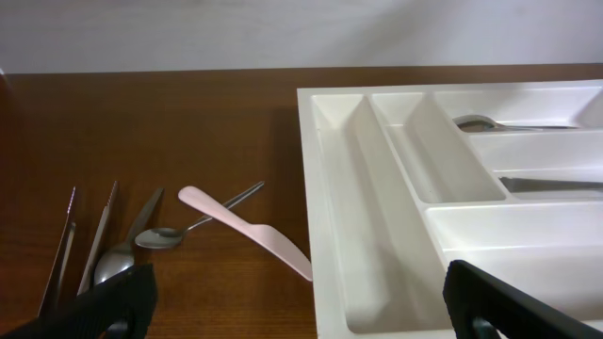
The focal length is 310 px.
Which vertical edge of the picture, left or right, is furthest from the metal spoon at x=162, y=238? right
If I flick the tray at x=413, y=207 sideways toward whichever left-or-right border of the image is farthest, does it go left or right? left
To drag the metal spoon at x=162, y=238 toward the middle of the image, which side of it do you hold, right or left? right
